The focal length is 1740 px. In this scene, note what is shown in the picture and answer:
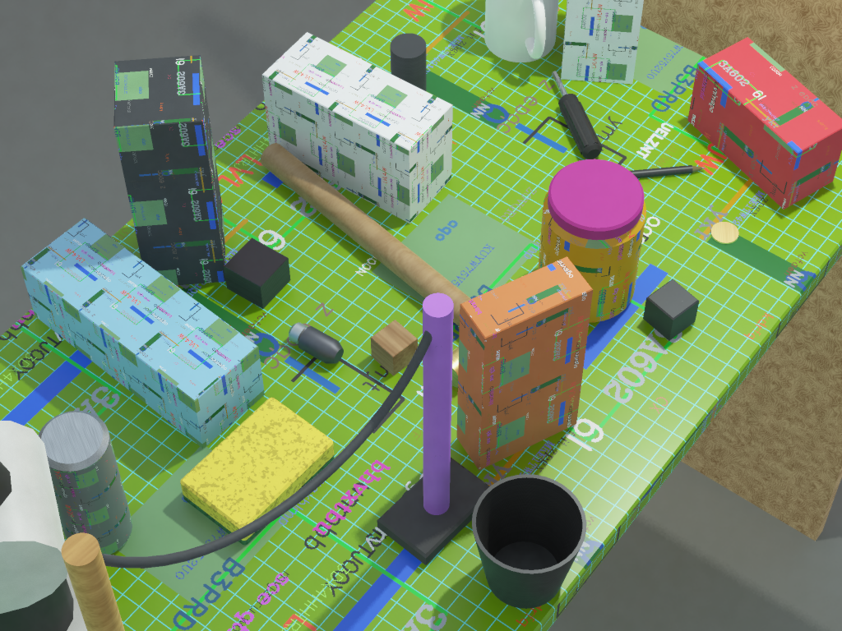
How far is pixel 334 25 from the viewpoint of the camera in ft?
9.742

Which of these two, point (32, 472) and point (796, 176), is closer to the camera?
point (32, 472)

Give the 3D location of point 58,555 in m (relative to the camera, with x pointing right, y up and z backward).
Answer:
(-0.240, -0.159, -1.153)

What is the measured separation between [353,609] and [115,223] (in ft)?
4.853

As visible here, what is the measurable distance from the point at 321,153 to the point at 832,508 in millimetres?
1124

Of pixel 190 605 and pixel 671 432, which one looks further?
pixel 671 432

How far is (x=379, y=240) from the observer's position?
5.001 ft

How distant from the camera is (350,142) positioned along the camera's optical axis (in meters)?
1.535

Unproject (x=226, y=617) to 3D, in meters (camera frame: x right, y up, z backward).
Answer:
(-0.149, -0.231, -1.330)

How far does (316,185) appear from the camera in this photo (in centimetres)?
156.2

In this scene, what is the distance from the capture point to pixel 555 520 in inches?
52.52

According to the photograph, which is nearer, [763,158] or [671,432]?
[671,432]

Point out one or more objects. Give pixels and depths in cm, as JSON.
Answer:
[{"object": "cup", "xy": [528, 537], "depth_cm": 136.2}, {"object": "mug", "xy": [520, 28], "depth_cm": 165.6}]

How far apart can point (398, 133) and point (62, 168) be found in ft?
4.557

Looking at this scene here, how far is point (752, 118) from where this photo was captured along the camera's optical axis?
1.550m

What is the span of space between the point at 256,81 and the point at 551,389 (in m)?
1.625

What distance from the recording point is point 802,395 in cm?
216.0

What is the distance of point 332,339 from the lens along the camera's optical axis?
4.805 feet
